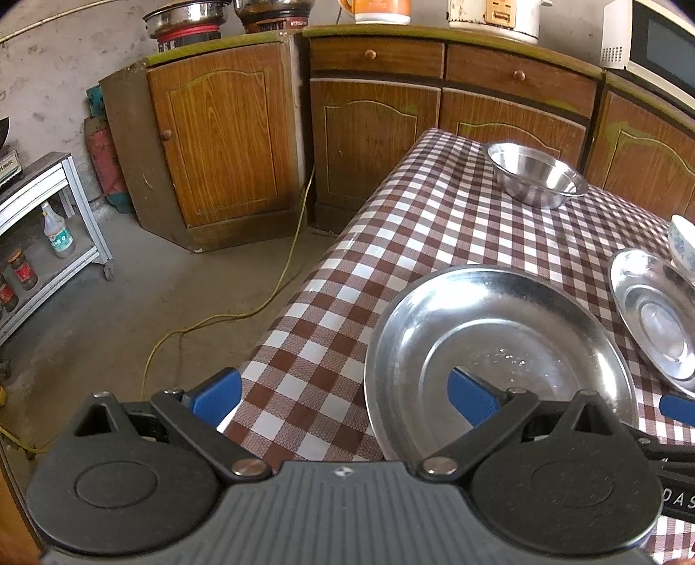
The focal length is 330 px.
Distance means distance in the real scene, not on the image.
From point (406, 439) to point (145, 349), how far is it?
2.724ft

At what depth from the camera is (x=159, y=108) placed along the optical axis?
2.167 ft

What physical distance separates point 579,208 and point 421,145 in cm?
29.0

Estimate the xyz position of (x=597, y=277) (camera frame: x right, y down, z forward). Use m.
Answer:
(0.285, -0.021, 0.284)

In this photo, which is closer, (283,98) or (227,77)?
(227,77)

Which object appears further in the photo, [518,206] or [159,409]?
[518,206]

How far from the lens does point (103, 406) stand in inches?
2.83

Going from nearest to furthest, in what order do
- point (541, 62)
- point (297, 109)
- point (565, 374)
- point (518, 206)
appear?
point (565, 374) < point (518, 206) < point (541, 62) < point (297, 109)

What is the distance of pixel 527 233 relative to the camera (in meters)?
0.334

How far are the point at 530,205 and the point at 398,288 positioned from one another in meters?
0.271

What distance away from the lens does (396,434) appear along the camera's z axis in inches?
6.60

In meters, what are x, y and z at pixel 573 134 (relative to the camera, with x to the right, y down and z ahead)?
(0.528, -0.375, 0.541)

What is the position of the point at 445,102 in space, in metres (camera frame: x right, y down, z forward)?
(0.240, -0.464, 0.652)

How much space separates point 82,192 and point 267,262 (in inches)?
26.69

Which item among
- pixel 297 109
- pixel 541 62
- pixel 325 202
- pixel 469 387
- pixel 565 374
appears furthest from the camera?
pixel 325 202

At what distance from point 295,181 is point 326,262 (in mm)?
767

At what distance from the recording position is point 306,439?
6.89 inches

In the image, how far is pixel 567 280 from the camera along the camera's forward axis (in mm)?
281

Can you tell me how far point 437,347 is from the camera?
0.225 meters

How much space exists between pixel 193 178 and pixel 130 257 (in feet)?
1.515

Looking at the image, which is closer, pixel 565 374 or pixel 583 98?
pixel 565 374

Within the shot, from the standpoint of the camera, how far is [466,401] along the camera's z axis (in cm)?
12.1

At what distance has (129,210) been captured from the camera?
1.255 m
